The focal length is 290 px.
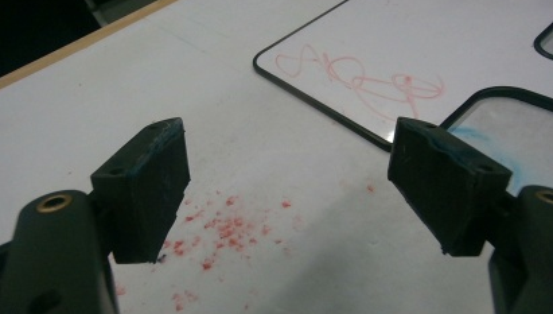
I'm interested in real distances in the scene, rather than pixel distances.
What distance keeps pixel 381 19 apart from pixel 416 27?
3.2cm

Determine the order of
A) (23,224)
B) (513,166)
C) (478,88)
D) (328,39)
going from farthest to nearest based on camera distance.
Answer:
(328,39) > (478,88) > (513,166) > (23,224)

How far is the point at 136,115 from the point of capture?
23.7 cm

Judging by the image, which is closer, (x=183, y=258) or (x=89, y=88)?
(x=183, y=258)

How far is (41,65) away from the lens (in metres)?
0.38

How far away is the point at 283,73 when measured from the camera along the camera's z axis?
0.23 m

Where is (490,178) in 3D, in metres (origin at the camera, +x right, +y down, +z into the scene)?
(0.054, 0.005, 0.073)

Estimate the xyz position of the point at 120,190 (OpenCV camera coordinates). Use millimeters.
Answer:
(-39, 8, 72)

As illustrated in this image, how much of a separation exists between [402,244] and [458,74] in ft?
0.41

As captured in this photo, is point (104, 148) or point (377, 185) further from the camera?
point (104, 148)

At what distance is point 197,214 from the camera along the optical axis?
0.17m

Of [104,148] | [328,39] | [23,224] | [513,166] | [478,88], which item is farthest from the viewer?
[328,39]

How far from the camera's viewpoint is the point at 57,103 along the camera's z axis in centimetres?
27.4

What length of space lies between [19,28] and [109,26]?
1.29m

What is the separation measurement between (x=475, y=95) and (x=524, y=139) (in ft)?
0.12

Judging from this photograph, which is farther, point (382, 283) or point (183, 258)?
point (183, 258)

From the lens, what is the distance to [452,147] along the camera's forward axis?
8.5 cm

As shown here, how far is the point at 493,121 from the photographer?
0.17 metres

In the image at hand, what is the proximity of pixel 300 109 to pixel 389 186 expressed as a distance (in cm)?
8.1

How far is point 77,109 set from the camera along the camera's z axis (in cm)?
25.9

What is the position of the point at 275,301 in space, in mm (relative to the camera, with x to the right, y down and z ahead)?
(-1, 64, 129)

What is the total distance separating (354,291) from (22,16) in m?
1.74

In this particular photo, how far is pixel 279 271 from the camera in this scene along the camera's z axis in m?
0.14
